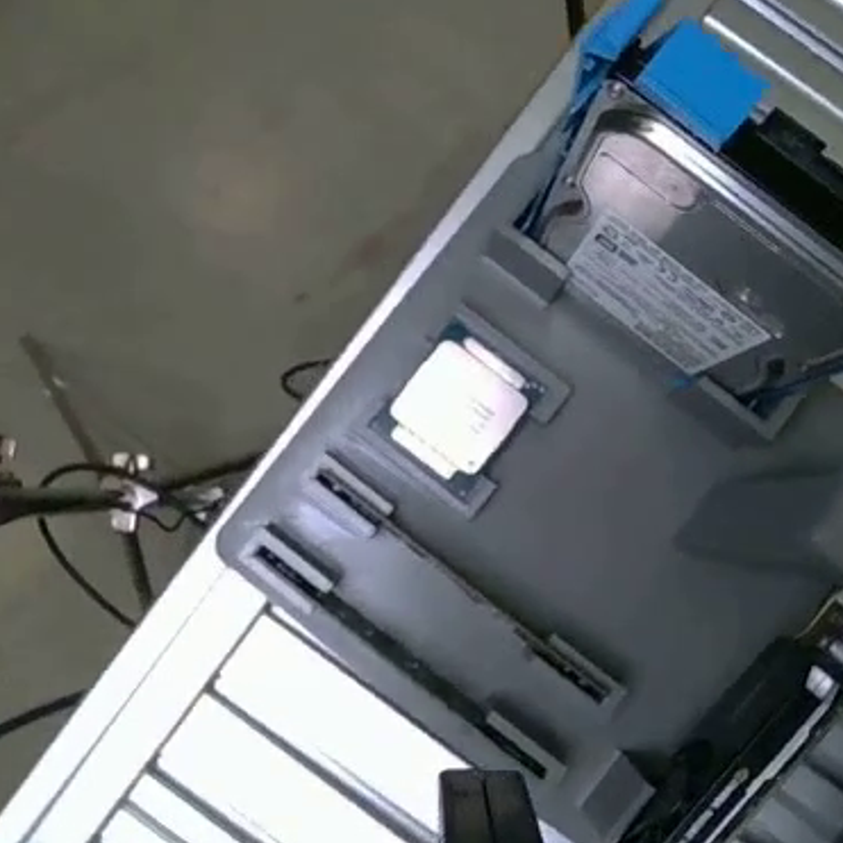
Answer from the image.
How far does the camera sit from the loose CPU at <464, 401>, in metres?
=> ~0.343 m
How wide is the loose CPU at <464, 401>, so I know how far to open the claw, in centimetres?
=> ~4.3 cm
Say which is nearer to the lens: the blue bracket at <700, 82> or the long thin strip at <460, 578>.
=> the blue bracket
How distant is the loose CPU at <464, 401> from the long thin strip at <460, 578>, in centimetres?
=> ~6.9 cm
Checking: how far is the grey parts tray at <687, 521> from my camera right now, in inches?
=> ~13.9 in
